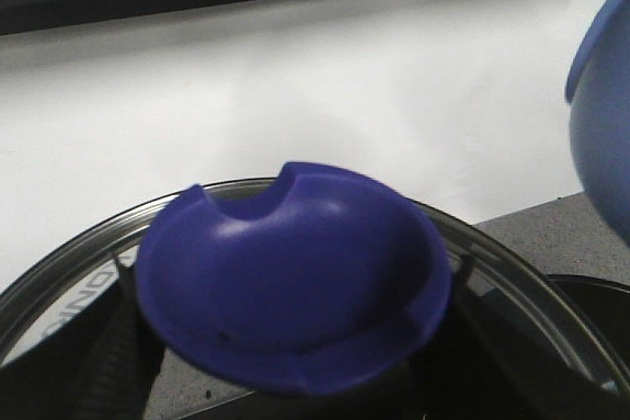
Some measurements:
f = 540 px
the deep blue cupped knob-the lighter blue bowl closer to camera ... the deep blue cupped knob
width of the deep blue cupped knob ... 54 mm
